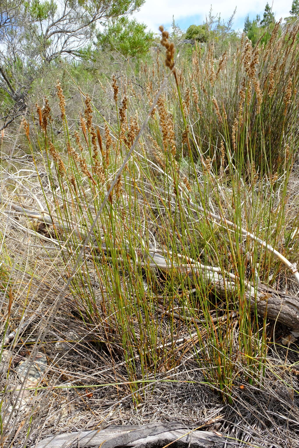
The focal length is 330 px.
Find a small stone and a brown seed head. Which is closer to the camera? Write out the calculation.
Small stone: at (32, 370), depth ~ 92.0 cm
Brown seed head: at (168, 48), depth ~ 44.3 cm
Comparison: 44.3 < 92.0
Closer: brown seed head
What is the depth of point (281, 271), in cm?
104.1
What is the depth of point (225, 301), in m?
1.03
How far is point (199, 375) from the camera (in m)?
0.85
